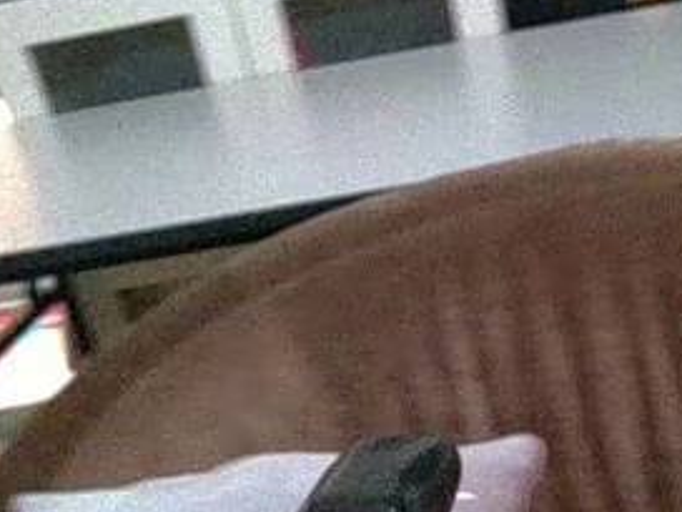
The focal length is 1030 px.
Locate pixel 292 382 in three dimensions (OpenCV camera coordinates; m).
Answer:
(-0.030, 0.082, 0.666)

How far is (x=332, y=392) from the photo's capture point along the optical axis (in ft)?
2.19

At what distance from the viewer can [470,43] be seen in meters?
1.36

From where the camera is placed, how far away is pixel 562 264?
671mm

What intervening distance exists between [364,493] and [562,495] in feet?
1.96

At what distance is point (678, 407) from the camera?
0.63 meters

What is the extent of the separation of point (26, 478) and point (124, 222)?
1.064 feet

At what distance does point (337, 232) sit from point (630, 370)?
227 mm

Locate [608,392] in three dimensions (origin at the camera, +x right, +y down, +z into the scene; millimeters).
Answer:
(172, 88, 644)

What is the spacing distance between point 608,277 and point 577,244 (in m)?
0.03

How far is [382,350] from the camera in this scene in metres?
0.67

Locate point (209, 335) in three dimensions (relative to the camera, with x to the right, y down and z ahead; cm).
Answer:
(-8.3, 5.2, 68.4)

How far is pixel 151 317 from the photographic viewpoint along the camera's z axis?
0.72 metres

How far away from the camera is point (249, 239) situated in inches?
33.20

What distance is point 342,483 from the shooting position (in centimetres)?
8.1

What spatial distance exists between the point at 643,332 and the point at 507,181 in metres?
0.15

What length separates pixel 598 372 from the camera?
0.65 meters
